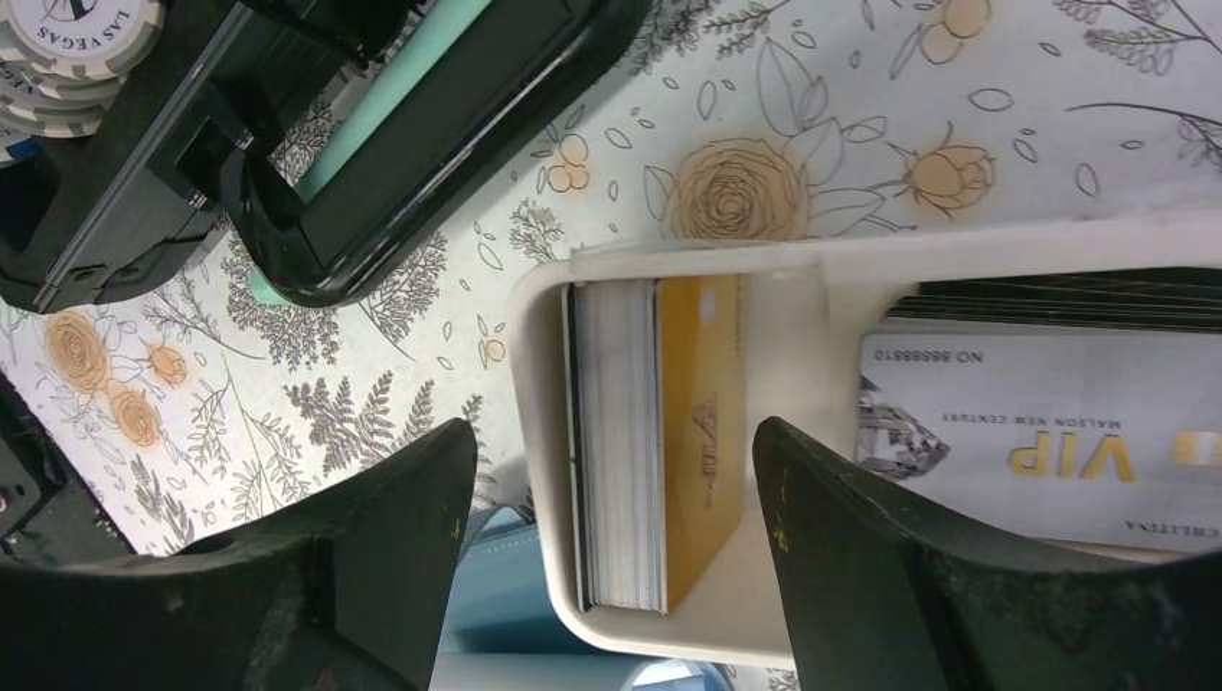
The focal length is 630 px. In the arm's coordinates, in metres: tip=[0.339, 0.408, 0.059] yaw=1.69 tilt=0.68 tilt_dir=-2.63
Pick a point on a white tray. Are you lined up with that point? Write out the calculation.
White tray: at (1173, 241)
Where the gripper would land if it went straight down: (613, 429)
Offset right in the image ≈ 0.097 m
Offset up in the image ≈ 0.048 m
Image right, in the arm's axes = (cos(yaw), sin(yaw)) = (cos(1.69), sin(1.69)) = (-0.119, 0.993)
Image up, in the arm's axes = (-sin(yaw), cos(yaw)) = (-0.993, -0.119)
Move = offset right · image right + offset up · image up = 0.097 · (-0.119, 0.993) + 0.048 · (-0.993, -0.119) = (-0.059, 0.091) m
New position = tip + move = (0.339, 0.408) + (-0.059, 0.091) = (0.280, 0.499) m
Length of the move = √((-0.059)² + 0.091²) = 0.108 m
Lined up (within 0.02 m)? 0.108 ≥ 0.02, so no
